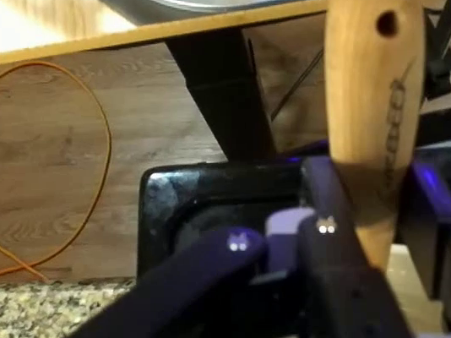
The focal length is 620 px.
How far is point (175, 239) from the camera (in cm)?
37.9
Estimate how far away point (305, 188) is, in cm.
16.4
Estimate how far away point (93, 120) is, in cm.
141.7
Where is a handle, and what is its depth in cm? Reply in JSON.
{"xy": [376, 51], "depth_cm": 14.6}
